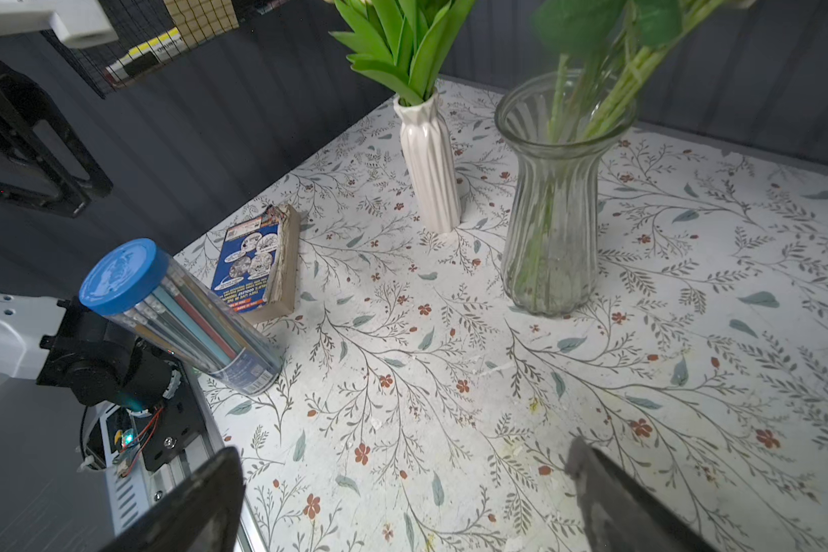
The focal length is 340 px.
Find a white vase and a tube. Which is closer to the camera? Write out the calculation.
White vase: at (431, 176), depth: about 42.3 cm
Tube: at (189, 323), depth: about 30.5 cm
Compare the depths: 30.5 < 42.3
Closer: tube
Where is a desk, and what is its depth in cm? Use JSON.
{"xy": [466, 397], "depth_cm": 35.8}
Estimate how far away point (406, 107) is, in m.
0.374
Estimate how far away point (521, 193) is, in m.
0.293
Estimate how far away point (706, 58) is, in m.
0.443
